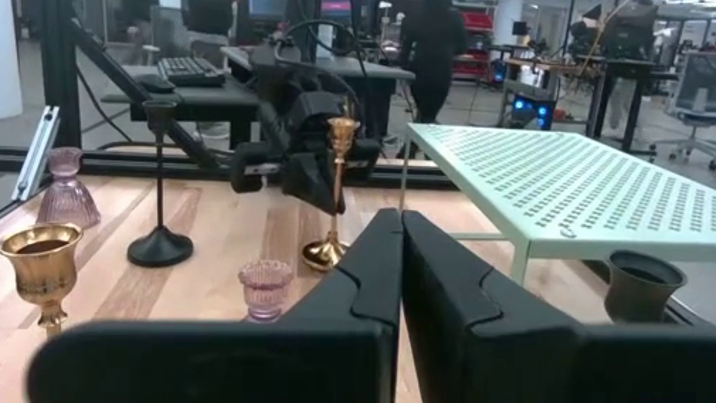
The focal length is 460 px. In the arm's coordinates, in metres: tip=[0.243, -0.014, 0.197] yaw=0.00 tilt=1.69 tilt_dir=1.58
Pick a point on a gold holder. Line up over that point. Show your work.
Gold holder: pixel (38, 247)
Going straight down, the gripper lands: below the image
Offset right in the image ≈ -0.155 m
Offset up in the image ≈ 0.097 m
Image right, in the arm's axes = (cos(yaw), sin(yaw)) = (cos(0.00), sin(0.00)) = (1.000, 0.000)
Image up, in the arm's axes = (-sin(yaw), cos(yaw)) = (0.000, 1.000)
Move = offset right × image right + offset up × image up = -0.155 × (1.000, 0.000) + 0.097 × (0.000, 1.000) = (-0.155, 0.097) m
Target = tip + move = (0.243, -0.014) + (-0.155, 0.097) = (0.088, 0.083) m
Length of the move = √((-0.155)² + 0.097²) = 0.183 m
Lined up to begin with (within 0.02 m)? 0.183 ≥ 0.02, so no
